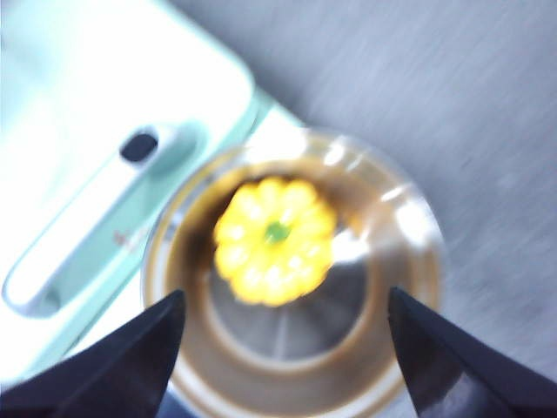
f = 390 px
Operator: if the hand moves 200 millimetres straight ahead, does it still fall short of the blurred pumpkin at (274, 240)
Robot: No.
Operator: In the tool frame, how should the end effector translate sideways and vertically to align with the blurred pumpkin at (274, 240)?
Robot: Left by 7 millimetres; down by 31 millimetres.
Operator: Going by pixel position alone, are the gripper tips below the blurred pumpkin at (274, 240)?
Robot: Yes.
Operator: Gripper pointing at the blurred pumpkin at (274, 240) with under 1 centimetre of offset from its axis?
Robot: No.
